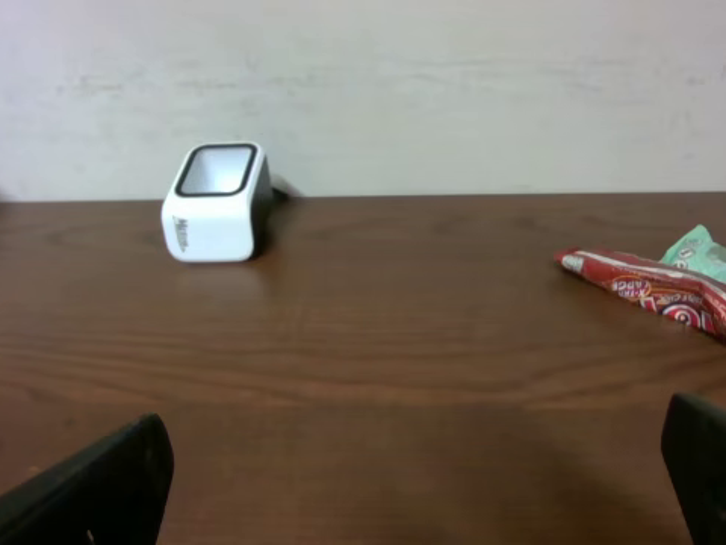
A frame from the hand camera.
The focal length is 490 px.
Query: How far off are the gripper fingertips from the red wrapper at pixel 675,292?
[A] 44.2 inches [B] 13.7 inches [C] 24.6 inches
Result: [B] 13.7 inches
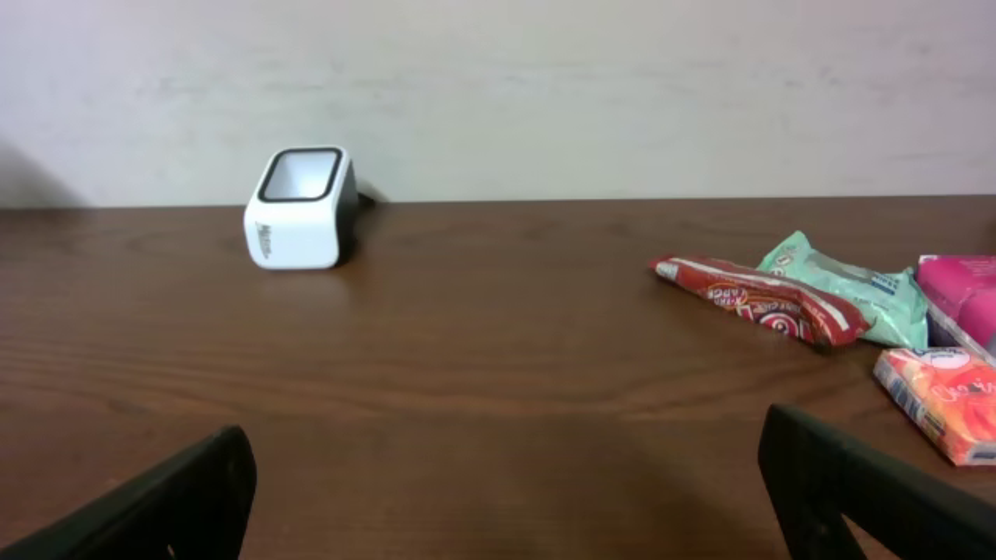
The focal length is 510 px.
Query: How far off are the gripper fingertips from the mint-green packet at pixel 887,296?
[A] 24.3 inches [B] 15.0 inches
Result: [B] 15.0 inches
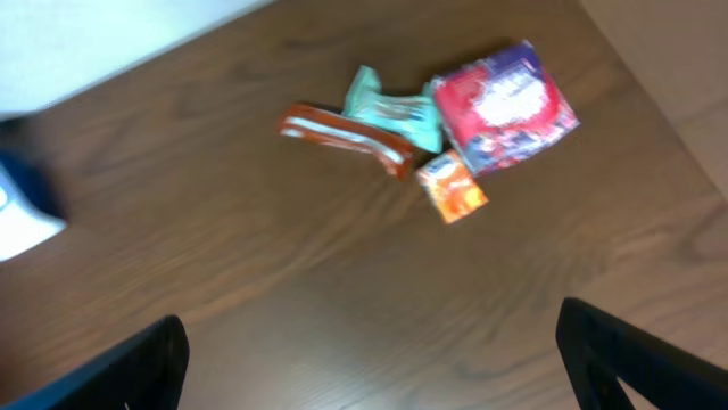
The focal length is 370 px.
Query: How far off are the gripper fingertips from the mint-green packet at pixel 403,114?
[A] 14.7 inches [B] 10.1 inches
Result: [A] 14.7 inches
